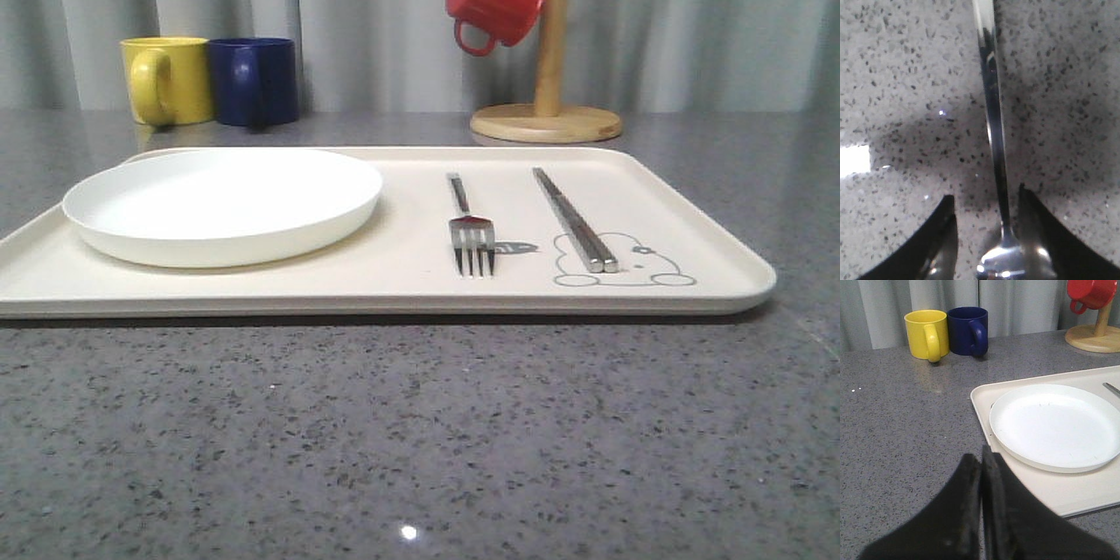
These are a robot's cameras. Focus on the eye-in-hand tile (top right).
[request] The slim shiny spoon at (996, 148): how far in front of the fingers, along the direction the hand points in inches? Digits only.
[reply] 1.0
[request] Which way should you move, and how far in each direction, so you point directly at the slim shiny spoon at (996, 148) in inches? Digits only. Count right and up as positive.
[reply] (+0.1, +0.7)
